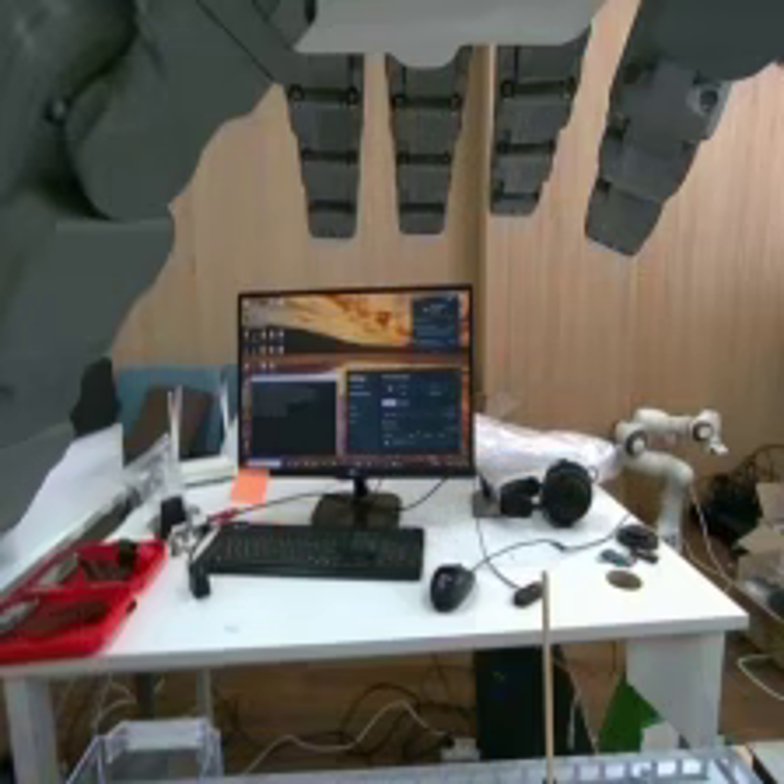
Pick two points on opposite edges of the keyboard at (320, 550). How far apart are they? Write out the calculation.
Physical size: about 41.9 cm
Opposite edges: (208, 547), (422, 554)
Size in the image = sqrt((422 - 208)^2 + (554 - 547)^2) = 214 px
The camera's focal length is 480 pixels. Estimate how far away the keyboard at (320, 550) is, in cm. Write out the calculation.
Depth = focal length * physical size / size in the image = 480 * 41.9 / 214 = 94.0 cm
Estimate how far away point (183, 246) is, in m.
2.58
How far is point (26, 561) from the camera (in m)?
0.94
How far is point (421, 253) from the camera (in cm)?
265.9
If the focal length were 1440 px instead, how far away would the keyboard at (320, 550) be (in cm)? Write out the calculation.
Depth = focal length * physical size / size in the image = 1440 * 41.9 / 214 = 281.9 cm
